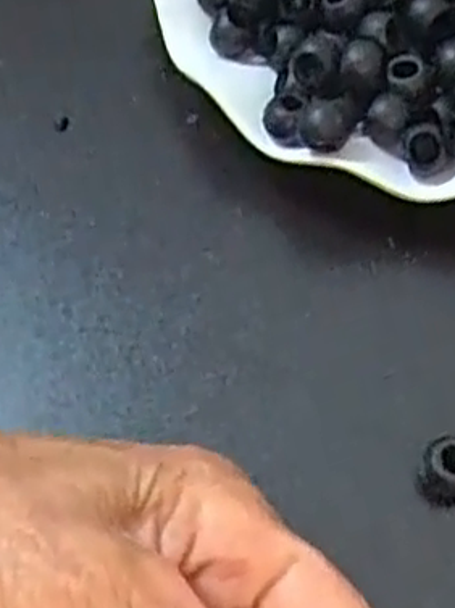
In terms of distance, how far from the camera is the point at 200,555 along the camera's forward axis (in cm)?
21.7

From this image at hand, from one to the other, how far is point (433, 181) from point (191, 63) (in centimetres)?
8.5

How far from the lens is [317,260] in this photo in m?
0.341

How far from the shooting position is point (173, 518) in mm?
218

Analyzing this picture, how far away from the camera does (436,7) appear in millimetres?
293

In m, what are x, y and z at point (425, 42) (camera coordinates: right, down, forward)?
(0.058, -0.077, 0.294)

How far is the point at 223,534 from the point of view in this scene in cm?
21.8

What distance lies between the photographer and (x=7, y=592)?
0.633ft

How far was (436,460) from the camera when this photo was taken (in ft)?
0.881

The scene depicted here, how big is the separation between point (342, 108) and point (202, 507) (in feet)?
0.415

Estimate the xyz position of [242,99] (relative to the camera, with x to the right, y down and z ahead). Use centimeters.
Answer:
(0.5, -6.4, 31.2)

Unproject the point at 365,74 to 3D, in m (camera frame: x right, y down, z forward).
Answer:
(0.040, -0.067, 0.291)

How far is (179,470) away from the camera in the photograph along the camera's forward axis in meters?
0.221

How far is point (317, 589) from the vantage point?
0.220 metres

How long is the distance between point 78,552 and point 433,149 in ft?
0.513
